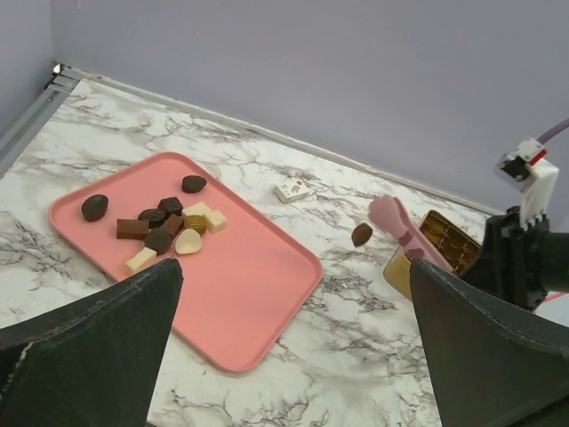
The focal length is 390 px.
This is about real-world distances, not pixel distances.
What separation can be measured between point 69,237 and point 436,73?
642mm

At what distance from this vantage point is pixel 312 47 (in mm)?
665

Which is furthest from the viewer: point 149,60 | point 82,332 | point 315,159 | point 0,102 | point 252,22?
point 315,159

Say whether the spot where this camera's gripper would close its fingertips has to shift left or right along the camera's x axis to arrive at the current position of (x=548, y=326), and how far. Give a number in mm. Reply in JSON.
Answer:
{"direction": "right", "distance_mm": 53}

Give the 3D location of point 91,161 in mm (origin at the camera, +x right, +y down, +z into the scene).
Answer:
(-266, -72, 552)

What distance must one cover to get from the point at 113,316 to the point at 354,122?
0.724 meters

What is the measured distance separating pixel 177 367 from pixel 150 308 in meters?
0.318

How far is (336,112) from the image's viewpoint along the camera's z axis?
0.754 m

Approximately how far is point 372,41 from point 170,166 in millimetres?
399

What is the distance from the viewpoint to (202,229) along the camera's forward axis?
1.698 feet

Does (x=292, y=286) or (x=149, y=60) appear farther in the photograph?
(x=149, y=60)

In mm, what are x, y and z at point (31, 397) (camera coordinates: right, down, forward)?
(-45, 33, 72)

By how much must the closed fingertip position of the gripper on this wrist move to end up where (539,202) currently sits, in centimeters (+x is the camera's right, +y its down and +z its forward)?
(24.0, -3.1, 20.0)

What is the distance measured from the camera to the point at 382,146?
0.807 metres

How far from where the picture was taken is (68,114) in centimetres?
59.8

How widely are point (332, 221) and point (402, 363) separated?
25.2 cm

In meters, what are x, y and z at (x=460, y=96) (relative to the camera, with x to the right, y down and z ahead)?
(0.343, -0.227, 0.724)

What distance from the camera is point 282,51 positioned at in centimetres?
67.1

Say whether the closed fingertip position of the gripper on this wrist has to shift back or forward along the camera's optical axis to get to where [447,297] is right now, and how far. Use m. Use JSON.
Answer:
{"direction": "back", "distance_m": 0.044}

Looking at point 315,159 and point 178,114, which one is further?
point 315,159

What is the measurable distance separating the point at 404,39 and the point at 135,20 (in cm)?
44.7

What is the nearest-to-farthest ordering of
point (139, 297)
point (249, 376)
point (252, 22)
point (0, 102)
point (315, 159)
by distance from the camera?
point (139, 297)
point (249, 376)
point (0, 102)
point (252, 22)
point (315, 159)

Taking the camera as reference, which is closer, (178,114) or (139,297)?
(139,297)

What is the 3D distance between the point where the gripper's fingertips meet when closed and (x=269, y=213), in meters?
0.465

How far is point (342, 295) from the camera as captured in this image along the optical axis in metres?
0.552

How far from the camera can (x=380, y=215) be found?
47.7cm

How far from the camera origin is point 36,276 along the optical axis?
41.9 centimetres
